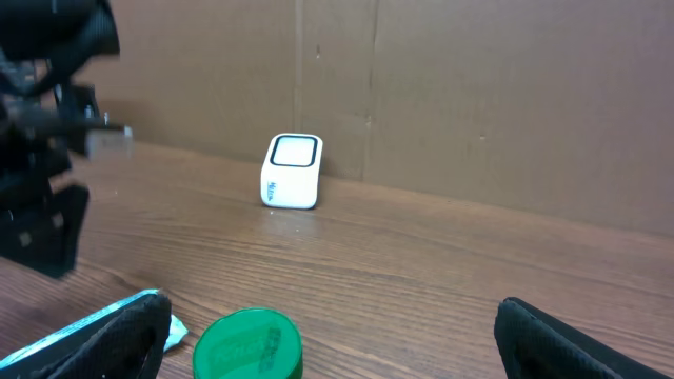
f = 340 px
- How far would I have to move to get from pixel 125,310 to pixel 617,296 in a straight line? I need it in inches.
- 19.6 in.
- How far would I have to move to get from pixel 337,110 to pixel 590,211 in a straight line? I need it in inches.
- 17.7 in.
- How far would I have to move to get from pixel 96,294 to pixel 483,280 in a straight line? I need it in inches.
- 16.9 in.
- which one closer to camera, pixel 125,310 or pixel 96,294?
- Pixel 125,310.
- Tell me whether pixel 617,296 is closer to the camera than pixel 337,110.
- Yes.
